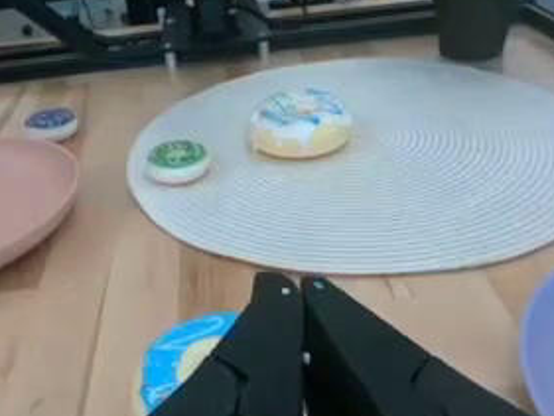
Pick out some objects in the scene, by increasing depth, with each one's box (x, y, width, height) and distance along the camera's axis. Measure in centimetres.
1. round cheese package: [148, 140, 63, 45]; 49.4 cm
2. blue round package: [26, 106, 53, 36]; 59.4 cm

